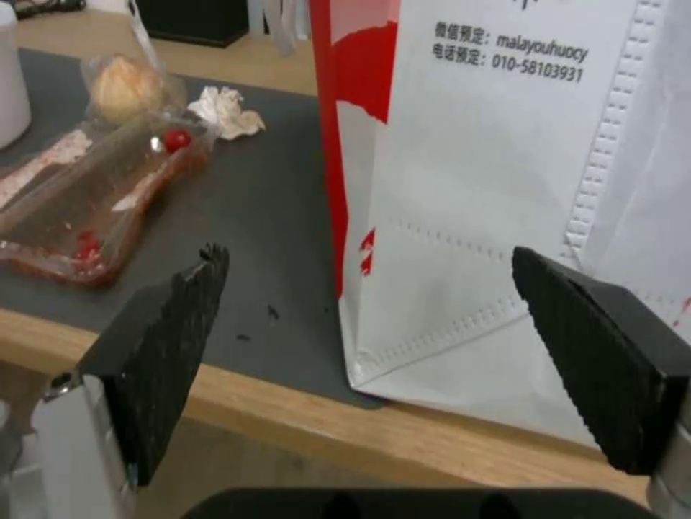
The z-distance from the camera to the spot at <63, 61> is 0.58 meters.
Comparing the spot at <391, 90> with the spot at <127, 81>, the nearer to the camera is the spot at <391, 90>.
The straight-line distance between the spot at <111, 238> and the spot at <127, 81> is 0.25 meters.
